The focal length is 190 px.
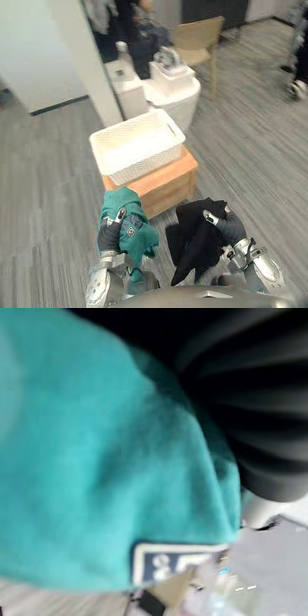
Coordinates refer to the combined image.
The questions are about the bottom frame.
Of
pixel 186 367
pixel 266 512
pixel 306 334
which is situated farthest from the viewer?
pixel 266 512

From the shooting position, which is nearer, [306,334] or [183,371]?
[306,334]

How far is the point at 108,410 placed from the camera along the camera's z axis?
0.06 metres

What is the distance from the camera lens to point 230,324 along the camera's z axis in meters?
0.05

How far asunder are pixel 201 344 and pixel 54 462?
0.05m

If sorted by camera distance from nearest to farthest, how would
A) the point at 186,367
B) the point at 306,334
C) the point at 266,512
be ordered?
the point at 306,334
the point at 186,367
the point at 266,512

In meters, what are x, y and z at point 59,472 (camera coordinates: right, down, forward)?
(-0.023, 0.003, 0.050)

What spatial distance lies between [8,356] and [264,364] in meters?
0.07

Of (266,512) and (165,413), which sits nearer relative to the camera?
(165,413)

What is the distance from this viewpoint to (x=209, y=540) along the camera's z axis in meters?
0.06

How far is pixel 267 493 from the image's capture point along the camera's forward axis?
0.08m

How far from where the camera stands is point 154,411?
0.06 metres

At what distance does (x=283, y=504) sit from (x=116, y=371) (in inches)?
3.47

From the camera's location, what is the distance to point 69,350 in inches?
2.05

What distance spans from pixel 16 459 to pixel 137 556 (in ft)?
0.14

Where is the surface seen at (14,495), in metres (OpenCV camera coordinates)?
(-0.033, 0.008, 0.048)

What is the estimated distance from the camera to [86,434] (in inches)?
2.11

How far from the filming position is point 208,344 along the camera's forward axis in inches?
2.17

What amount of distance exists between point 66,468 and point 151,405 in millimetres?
29

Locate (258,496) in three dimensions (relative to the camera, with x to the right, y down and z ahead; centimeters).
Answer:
(4.7, 1.6, 8.4)

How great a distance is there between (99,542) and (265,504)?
0.245 ft

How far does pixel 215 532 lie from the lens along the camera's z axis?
0.06 metres
